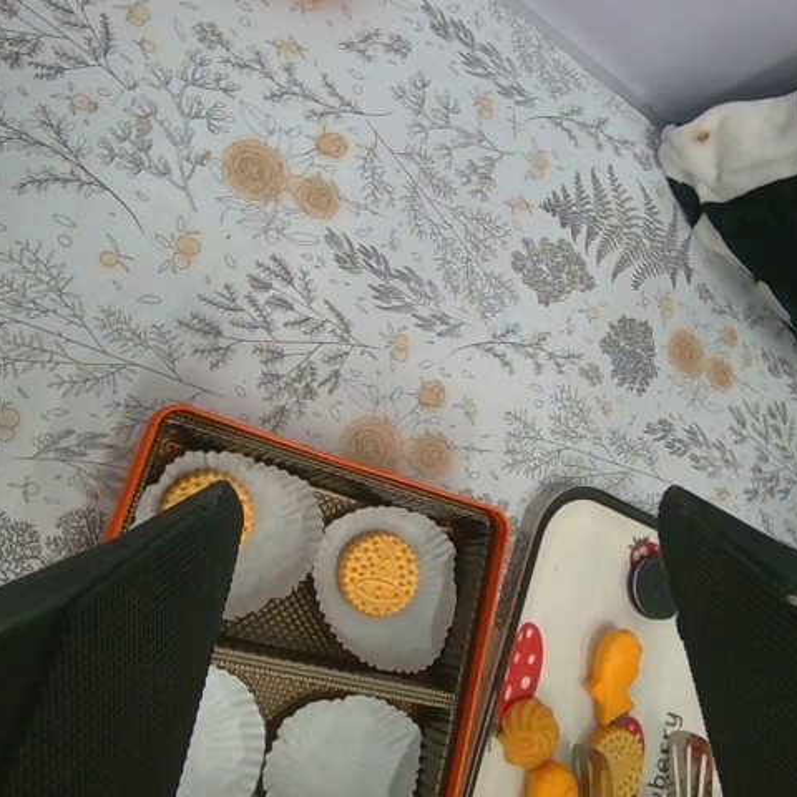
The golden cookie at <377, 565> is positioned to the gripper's left.
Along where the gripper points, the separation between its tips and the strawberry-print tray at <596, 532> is 18cm.
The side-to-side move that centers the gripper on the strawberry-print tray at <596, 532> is 10cm right.
